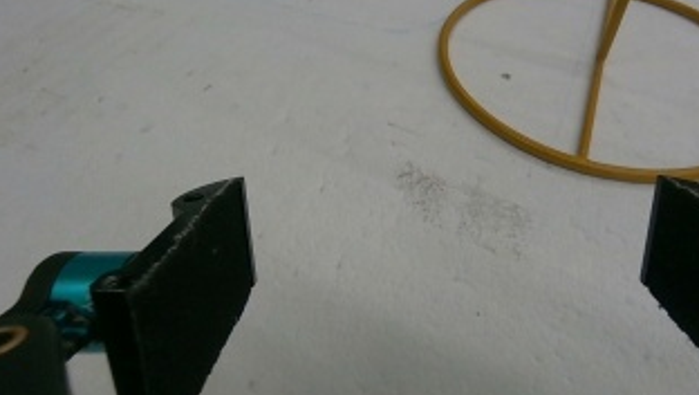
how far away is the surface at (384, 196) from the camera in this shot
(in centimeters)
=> That's 17.4 centimeters.
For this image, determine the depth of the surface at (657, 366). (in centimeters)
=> The surface at (657, 366) sits about 12.9 centimeters away.
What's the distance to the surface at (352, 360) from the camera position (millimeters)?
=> Roughly 137 millimeters.
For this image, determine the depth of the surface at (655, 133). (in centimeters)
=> Around 18.8 centimeters.
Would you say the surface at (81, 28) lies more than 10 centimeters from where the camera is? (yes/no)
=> yes
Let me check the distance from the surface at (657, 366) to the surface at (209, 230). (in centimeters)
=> My estimate is 12.5 centimeters.
